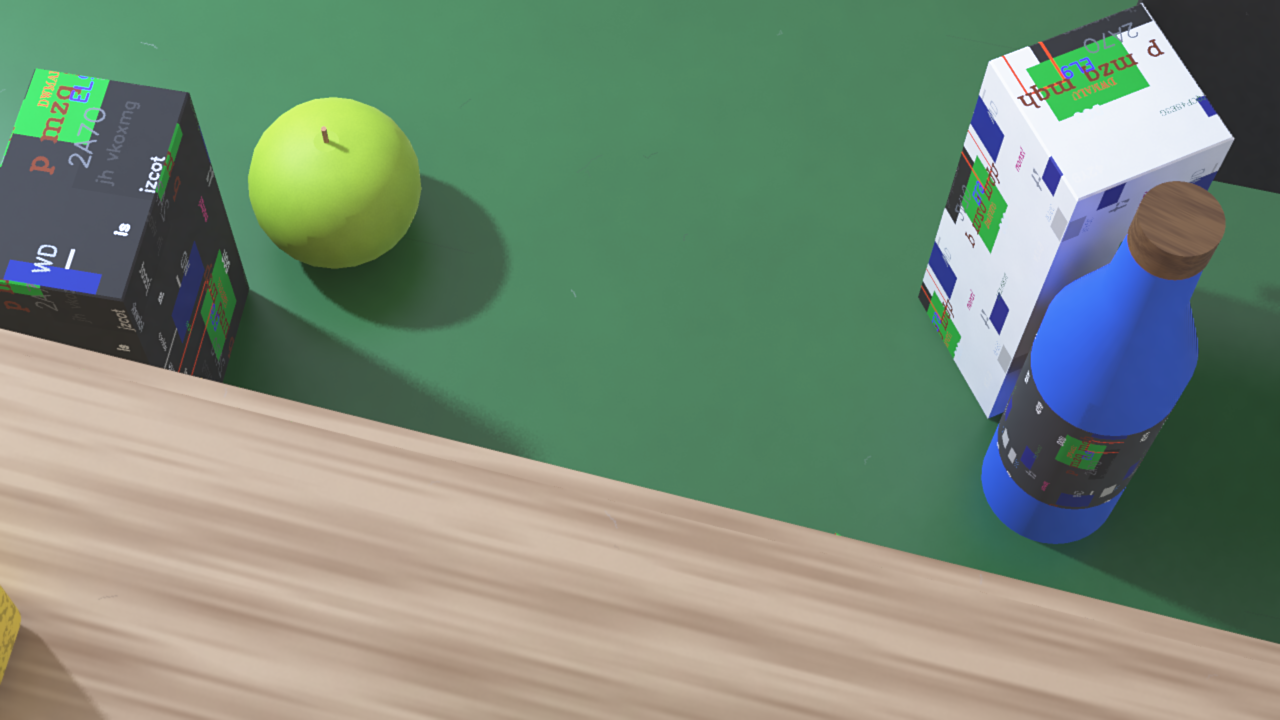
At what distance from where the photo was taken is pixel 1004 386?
90.9 cm

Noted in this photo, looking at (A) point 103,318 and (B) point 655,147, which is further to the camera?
(B) point 655,147

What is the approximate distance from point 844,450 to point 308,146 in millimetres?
271

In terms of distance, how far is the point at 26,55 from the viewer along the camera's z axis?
3.322 ft

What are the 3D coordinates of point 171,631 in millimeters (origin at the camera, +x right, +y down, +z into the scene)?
(-82, 48, 367)

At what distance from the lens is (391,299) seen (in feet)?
3.143

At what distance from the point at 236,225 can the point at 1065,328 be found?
0.399m

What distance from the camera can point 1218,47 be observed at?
2.701ft

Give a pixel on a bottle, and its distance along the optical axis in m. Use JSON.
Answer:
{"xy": [1104, 373], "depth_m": 0.778}

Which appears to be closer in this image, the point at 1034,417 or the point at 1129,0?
the point at 1034,417

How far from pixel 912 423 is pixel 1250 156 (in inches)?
7.30

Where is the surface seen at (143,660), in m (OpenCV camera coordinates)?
(-0.087, 0.052, 0.364)

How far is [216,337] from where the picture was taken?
913 millimetres

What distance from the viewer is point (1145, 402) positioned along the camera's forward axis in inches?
30.94

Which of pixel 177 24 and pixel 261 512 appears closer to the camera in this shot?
pixel 261 512

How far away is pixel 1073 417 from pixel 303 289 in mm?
361

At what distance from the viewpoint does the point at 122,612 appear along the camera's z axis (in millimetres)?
368

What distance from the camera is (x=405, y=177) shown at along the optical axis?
36.43 inches
